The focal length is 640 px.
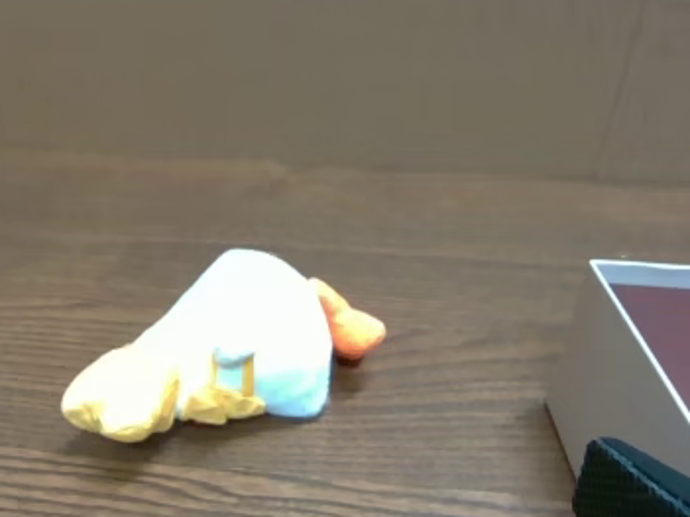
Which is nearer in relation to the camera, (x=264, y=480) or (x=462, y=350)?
(x=264, y=480)

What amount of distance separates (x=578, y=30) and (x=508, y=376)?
0.326 meters

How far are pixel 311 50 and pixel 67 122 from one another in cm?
24.9

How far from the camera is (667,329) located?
1.090 ft

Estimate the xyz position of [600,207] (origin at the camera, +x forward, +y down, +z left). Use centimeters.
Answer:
(57.5, -4.5, -21.7)

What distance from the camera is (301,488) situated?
0.982ft

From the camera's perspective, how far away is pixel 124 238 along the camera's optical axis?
0.475 metres

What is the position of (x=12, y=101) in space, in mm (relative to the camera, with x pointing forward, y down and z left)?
(581, -153, 323)

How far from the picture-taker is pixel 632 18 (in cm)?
54.6

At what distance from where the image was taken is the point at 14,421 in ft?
1.027

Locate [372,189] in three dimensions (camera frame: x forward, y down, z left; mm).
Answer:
(577, -62, -23)

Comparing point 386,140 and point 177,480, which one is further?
point 386,140

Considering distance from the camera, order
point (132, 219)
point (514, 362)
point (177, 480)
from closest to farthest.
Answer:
point (177, 480)
point (514, 362)
point (132, 219)

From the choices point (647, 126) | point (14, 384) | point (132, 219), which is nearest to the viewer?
point (14, 384)

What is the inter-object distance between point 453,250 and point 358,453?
215 millimetres

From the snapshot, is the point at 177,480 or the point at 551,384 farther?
the point at 551,384

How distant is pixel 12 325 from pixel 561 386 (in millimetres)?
317

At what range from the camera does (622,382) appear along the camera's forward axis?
278 millimetres

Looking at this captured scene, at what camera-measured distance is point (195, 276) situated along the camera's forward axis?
1.439 ft

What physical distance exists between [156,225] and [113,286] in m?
0.089

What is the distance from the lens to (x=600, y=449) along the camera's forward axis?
0.096m

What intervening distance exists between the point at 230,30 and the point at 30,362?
0.336m

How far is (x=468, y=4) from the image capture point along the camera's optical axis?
0.538m
